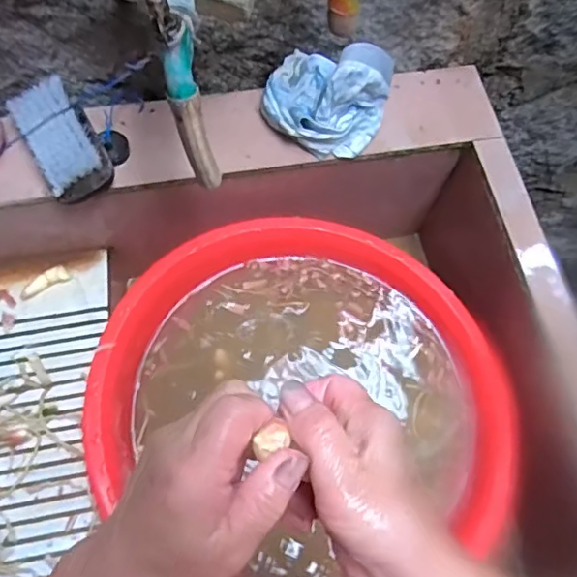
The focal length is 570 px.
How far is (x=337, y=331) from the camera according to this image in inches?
24.12

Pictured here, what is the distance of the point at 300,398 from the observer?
27.3 centimetres

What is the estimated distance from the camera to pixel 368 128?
57.1 centimetres

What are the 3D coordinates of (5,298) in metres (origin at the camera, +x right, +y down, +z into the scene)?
(-0.303, 0.011, 0.606)

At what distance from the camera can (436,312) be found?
0.610 m

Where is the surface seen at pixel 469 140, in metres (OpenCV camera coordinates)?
(0.188, -0.154, 0.590)

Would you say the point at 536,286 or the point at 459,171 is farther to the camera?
the point at 459,171

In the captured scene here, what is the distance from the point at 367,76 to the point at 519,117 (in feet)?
1.086

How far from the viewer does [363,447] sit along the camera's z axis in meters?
0.269

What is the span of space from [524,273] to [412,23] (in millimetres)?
280

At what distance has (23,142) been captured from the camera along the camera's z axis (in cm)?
52.8

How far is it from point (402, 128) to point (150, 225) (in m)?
0.297

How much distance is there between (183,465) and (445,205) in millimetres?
535

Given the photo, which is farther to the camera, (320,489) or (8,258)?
(8,258)

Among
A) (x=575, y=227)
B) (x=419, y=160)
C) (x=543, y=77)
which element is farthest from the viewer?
(x=575, y=227)

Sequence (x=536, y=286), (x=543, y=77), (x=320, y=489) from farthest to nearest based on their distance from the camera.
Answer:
(x=543, y=77)
(x=536, y=286)
(x=320, y=489)

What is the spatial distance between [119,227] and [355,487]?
0.463 metres

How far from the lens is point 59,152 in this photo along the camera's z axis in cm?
51.1

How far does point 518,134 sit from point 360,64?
0.368m

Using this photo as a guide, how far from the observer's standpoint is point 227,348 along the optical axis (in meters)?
0.603

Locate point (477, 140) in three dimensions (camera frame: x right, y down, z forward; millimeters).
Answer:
(196, -153, 587)

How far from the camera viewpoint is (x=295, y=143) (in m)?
0.576
